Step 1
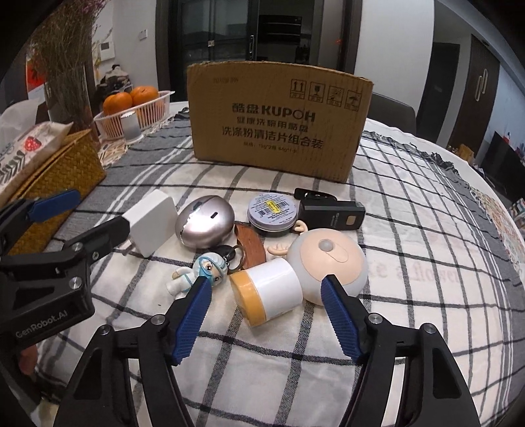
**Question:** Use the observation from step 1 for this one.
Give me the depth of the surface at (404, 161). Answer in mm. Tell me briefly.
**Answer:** It's roughly 362 mm from the lens.

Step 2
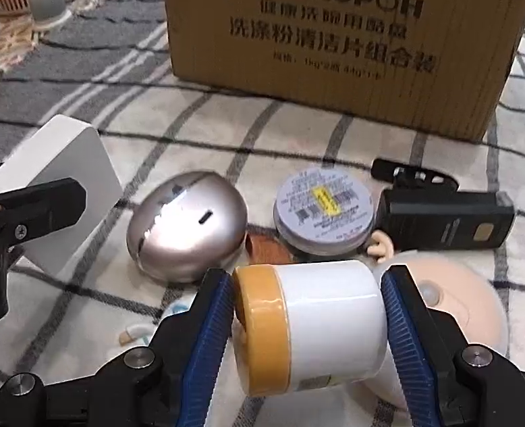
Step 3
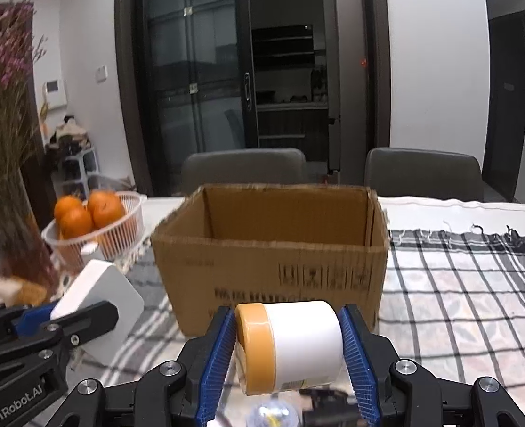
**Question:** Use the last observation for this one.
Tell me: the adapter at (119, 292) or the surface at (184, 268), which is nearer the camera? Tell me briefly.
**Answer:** The adapter at (119, 292) sits closer.

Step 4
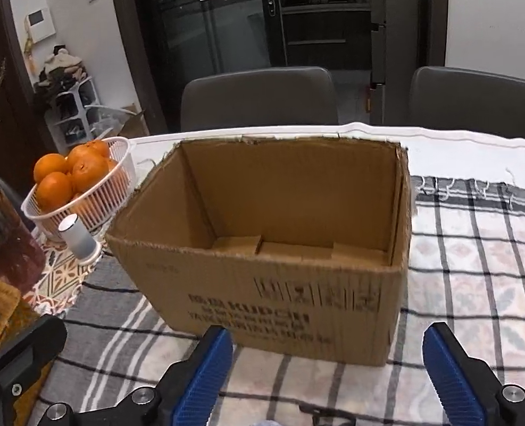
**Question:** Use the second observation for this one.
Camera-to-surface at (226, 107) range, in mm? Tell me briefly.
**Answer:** It's 283 mm away.

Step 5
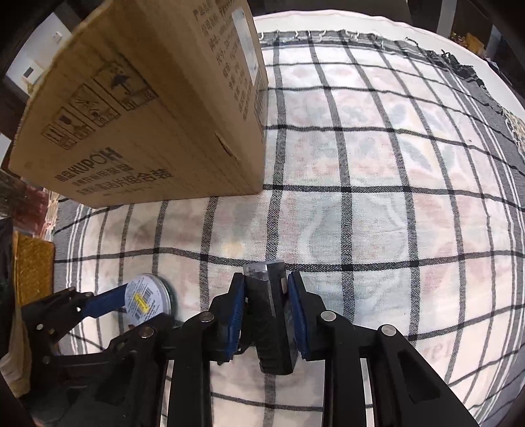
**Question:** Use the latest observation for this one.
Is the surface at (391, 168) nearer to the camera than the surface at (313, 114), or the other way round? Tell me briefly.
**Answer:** The surface at (391, 168) is nearer.

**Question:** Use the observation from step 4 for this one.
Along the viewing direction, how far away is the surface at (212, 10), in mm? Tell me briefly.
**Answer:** Around 1391 mm.

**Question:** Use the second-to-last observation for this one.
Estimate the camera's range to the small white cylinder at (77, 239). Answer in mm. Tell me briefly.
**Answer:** I'd estimate 444 mm.

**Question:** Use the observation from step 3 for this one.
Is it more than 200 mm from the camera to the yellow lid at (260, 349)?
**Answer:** no

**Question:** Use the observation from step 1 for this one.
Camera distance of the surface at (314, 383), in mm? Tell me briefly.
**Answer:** Looks like 107 mm.

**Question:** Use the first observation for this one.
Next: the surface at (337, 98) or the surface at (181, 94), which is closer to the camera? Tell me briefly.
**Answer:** The surface at (337, 98), I think.

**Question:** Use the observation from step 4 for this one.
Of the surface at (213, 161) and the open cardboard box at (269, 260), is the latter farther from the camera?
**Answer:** no

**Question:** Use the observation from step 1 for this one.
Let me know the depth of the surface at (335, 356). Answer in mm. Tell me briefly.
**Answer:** It's 121 mm away.

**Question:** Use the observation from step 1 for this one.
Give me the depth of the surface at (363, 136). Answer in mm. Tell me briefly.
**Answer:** It's 437 mm away.

